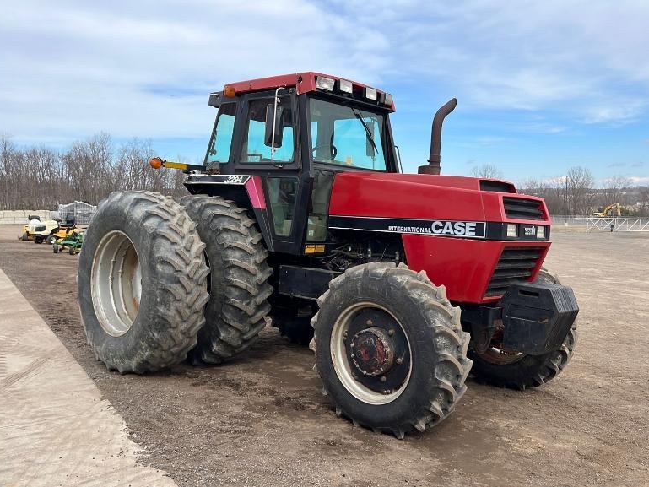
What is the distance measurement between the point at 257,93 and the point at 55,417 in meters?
3.47

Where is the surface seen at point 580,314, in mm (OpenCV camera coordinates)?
(4224, 1170, 9558)

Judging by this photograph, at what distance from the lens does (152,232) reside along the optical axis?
5.24 m

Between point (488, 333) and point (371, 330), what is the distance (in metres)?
1.16

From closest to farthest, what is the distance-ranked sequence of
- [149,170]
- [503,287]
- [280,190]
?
1. [503,287]
2. [280,190]
3. [149,170]

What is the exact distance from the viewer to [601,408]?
4.99 metres

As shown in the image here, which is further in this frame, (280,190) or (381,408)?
(280,190)

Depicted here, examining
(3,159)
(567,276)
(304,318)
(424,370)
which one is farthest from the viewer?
(3,159)

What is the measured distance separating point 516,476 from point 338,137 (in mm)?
3437

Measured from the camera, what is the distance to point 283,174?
554 centimetres

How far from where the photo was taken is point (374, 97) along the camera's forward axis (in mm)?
5893

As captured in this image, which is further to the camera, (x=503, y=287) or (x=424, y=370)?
(x=503, y=287)

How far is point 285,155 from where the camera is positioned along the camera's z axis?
5.53 metres

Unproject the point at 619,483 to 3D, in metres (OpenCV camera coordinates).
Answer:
(1.82, 1.48, 3.57)

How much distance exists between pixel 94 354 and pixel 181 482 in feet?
9.73

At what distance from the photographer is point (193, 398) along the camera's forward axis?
4885mm

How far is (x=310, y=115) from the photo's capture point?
5.47m

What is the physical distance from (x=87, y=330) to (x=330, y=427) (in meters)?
3.06

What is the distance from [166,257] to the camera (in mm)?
5093

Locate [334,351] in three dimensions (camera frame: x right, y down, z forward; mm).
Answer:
(78, 825, 4480)

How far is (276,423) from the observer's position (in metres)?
4.37

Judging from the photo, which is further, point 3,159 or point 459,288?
point 3,159

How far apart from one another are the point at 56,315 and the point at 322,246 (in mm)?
5024
